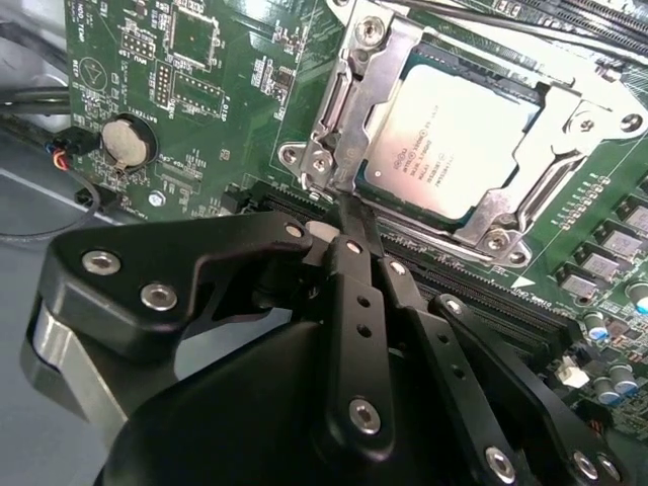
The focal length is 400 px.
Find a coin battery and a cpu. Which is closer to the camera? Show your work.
Coin battery: pixel (129, 140), depth ≈ 16.2 cm
Cpu: pixel (452, 136), depth ≈ 12.8 cm
Comparison: 12.8 < 16.2
Closer: cpu
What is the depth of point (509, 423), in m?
0.095
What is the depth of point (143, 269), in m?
0.074
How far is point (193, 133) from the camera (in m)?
0.160
